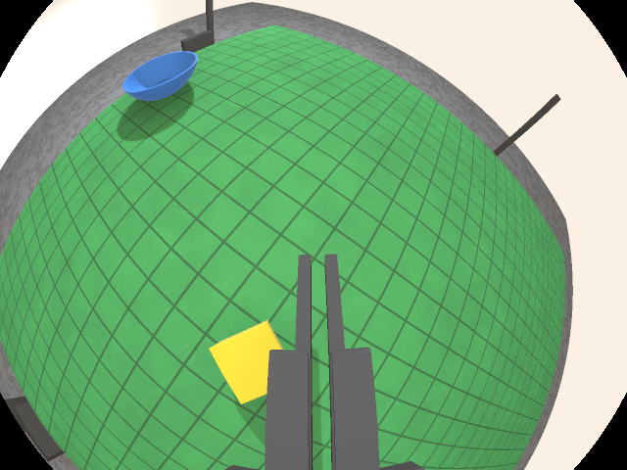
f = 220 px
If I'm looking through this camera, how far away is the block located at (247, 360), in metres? That's 0.110 metres.
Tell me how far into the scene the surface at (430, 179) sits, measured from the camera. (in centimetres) 24.8 centimetres, roughly.
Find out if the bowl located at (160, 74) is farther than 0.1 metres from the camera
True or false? true
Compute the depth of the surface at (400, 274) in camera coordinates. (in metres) 0.193 metres from the camera.
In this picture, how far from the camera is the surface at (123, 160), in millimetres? Roughly 174 millimetres.
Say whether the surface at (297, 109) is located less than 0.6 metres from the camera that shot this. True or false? true
